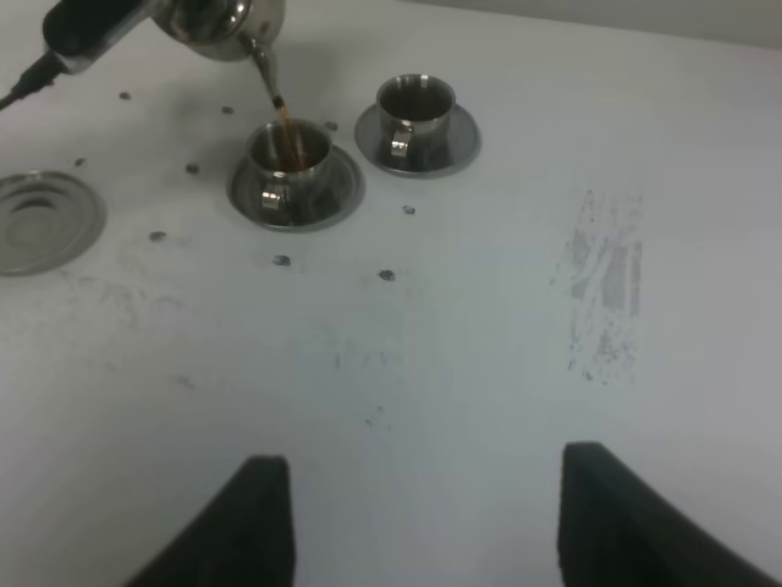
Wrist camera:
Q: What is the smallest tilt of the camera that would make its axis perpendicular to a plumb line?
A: 49 deg
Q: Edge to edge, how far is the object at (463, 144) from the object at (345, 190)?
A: 13 millimetres
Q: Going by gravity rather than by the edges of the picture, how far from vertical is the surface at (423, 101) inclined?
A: 50 deg
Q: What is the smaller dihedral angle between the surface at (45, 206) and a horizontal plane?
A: 8 deg
